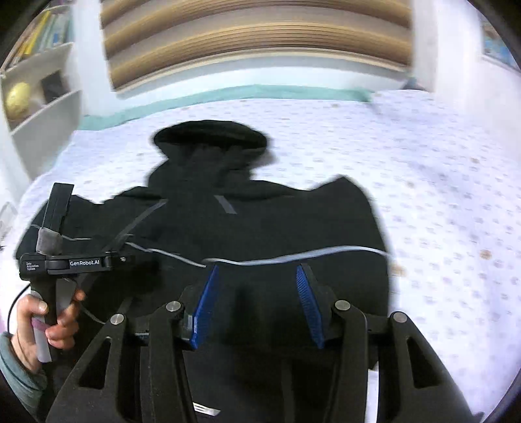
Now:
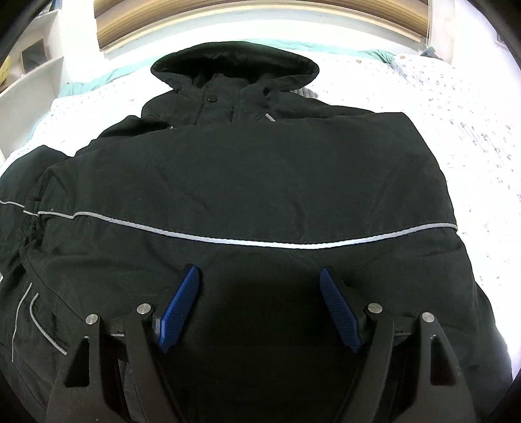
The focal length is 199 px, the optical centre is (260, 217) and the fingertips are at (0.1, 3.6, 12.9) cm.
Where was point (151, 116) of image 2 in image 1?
[149, 190]
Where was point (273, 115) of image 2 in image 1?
[228, 198]
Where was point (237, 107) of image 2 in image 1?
[207, 185]
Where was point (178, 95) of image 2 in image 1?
[170, 167]
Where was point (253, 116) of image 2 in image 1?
[215, 199]
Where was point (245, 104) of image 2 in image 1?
[213, 182]
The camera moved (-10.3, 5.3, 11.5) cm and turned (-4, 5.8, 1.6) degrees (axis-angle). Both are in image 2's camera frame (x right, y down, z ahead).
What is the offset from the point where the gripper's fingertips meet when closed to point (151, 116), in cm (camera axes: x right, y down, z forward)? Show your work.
Same point in image 1: (149, 190)
Lens distortion: too large to triangulate
Depth by eye ≈ 20.4 cm
Right of the camera ≈ -14.1 cm
Down from the camera ≈ -13.1 cm
From the fingertips = (right, down, depth) − fingertips = (-14.1, -13.1, 20.4) − (0.1, 3.6, 12.9) = (-14.2, -16.7, 7.5) cm
Between the fingers? no
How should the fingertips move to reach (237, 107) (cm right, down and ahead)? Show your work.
Same point in image 1: (207, 185)
Lens distortion: too large to triangulate
Depth by eye ≈ 20.3 cm
Right of the camera ≈ -2.6 cm
Down from the camera ≈ -12.8 cm
From the fingertips = (right, down, depth) − fingertips = (-2.6, -12.8, 20.3) − (0.1, 3.6, 12.9) = (-2.7, -16.4, 7.4) cm
Between the fingers? no
